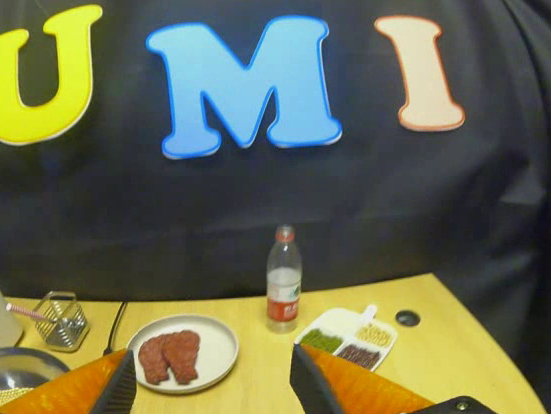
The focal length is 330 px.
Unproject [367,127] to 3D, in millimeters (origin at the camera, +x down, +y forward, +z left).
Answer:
(-180, 611, -190)

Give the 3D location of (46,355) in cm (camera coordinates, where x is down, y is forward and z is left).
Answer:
(26.4, 34.9, 34.1)

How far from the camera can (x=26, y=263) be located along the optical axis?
57.9 centimetres

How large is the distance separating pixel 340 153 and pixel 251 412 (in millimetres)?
541

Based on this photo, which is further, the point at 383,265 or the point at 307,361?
the point at 383,265

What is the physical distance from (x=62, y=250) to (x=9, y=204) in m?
0.179

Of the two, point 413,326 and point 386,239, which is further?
point 386,239

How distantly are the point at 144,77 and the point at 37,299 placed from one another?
66.5cm

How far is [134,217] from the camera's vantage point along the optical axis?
1.986 ft

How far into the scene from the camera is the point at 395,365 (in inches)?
18.05

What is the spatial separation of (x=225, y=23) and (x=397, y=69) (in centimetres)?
35.6

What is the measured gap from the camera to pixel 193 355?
0.489m

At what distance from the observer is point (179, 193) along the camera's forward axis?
605mm

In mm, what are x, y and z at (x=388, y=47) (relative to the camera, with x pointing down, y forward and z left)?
(-372, 565, -255)

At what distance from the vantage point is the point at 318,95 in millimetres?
582

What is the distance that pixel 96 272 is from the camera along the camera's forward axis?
0.630m

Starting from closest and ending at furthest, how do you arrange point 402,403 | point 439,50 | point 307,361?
point 402,403
point 307,361
point 439,50

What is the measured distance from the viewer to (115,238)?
2.010 ft

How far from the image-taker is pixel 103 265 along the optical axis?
627mm

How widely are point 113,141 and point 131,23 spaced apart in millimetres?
281

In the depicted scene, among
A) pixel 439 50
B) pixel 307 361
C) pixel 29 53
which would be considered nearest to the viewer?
pixel 307 361

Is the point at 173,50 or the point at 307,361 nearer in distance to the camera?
the point at 307,361

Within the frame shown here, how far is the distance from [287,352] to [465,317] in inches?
15.37
